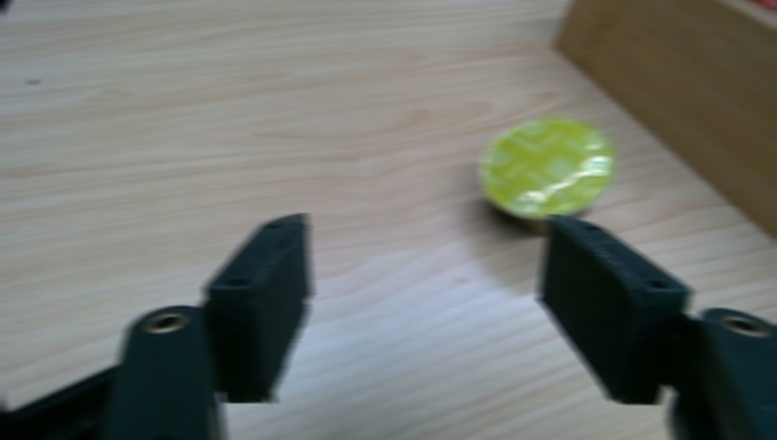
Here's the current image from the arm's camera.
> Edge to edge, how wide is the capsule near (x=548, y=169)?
5 centimetres
